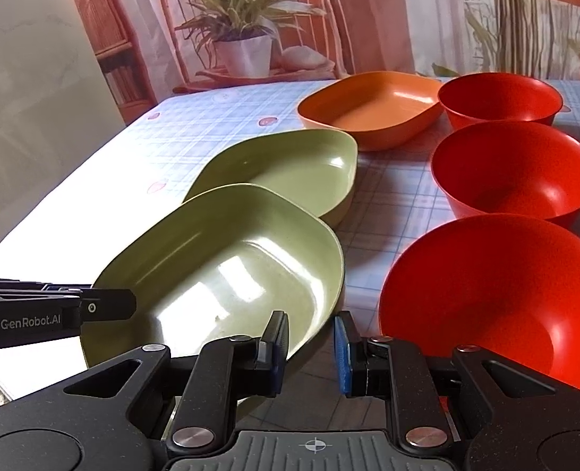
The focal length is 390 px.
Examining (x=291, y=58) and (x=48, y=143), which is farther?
(x=48, y=143)

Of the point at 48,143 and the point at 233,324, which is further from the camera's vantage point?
the point at 48,143

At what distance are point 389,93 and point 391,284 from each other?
1.075ft

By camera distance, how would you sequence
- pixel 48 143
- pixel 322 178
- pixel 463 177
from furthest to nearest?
pixel 48 143 > pixel 322 178 > pixel 463 177

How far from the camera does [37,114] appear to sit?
39.26 inches

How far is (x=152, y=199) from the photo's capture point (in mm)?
432

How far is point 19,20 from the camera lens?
834 mm

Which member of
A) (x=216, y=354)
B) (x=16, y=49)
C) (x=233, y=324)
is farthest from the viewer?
(x=16, y=49)

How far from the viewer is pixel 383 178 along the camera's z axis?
1.093 ft

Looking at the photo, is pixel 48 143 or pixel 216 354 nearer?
pixel 216 354

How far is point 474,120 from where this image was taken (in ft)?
0.895

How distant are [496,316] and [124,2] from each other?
37.90 inches

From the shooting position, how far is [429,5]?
506 mm

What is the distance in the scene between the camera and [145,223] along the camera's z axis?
40.1 cm

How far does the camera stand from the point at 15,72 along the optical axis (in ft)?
2.939

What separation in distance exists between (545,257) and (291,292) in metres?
0.136

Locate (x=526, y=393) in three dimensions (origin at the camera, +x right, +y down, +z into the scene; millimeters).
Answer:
(49, 34, 68)

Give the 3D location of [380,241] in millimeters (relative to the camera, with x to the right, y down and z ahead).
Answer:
(64, 4, 279)

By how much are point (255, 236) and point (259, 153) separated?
178 millimetres

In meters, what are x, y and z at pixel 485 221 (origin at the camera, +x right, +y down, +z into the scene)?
(0.103, -0.007, 0.193)

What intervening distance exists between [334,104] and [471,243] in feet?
0.959

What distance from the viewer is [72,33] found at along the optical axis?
0.954 metres

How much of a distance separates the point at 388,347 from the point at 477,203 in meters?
0.216
